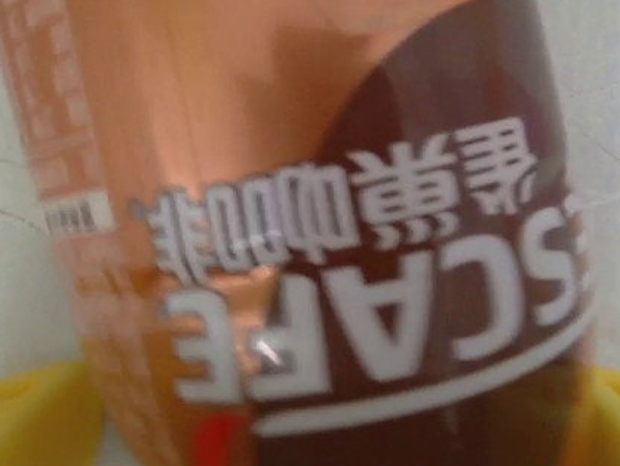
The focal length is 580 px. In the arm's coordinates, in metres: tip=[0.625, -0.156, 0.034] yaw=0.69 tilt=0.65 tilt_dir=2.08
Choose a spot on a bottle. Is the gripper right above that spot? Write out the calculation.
Bottle: at (273, 58)
Where the gripper would land: (318, 393)
Gap right in the image ≈ -0.010 m
Gap up in the image ≈ 0.040 m
Image right, in the arm's axes = (cos(yaw), sin(yaw)) = (cos(0.69), sin(0.69)) = (0.771, 0.637)
Image up, in the arm's axes = (-sin(yaw), cos(yaw)) = (-0.637, 0.771)
Move = gap right × image right + gap up × image up = -0.010 × (0.771, 0.637) + 0.040 × (-0.637, 0.771) = (-0.033, 0.024) m
Target = tip + move = (0.625, -0.156) + (-0.033, 0.024) = (0.592, -0.132) m
Length of the move = √((-0.033)² + 0.024²) = 0.041 m
Lined up (within 0.02 m)? 0.041 ≥ 0.02, so no
